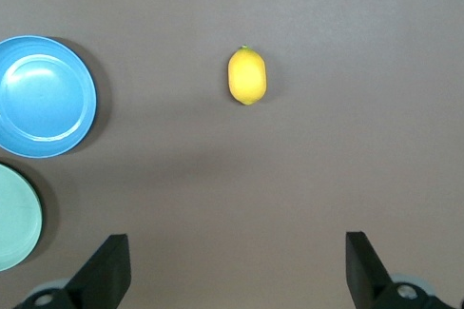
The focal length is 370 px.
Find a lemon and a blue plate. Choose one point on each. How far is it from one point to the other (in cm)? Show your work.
Lemon: pixel (246, 65), depth ≈ 55.4 cm
Blue plate: pixel (33, 90), depth ≈ 60.6 cm
Offset across the image ≈ 35.8 cm
Depth offset = 60.6 − 55.4 = 5.2 cm
Straight-line distance = √(offset across the image² + depth offset²) = √(35.8² + 5.2²) = 36.2 cm
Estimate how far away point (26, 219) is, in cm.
62.7
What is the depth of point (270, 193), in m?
0.64
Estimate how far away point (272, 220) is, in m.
0.65
